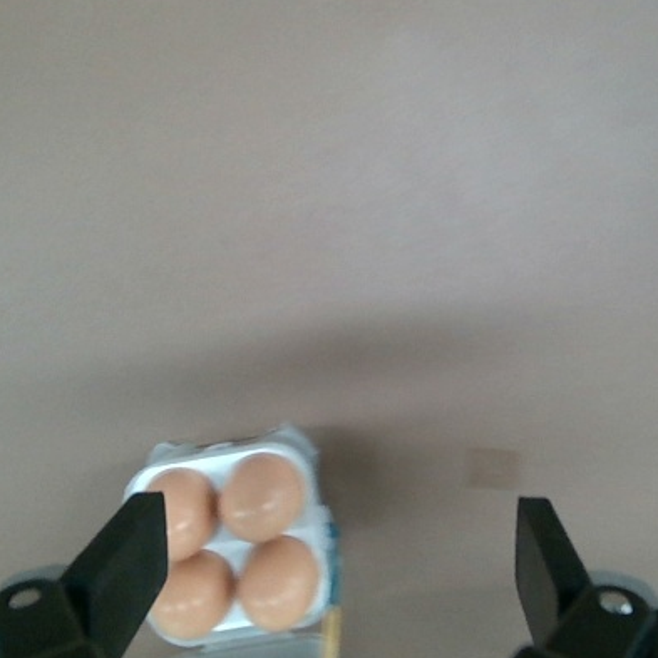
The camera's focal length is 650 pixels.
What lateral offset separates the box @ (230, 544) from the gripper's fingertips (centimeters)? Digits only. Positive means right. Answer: -7.2
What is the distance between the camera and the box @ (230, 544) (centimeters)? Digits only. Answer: 34.1
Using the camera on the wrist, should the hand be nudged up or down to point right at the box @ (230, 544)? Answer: down
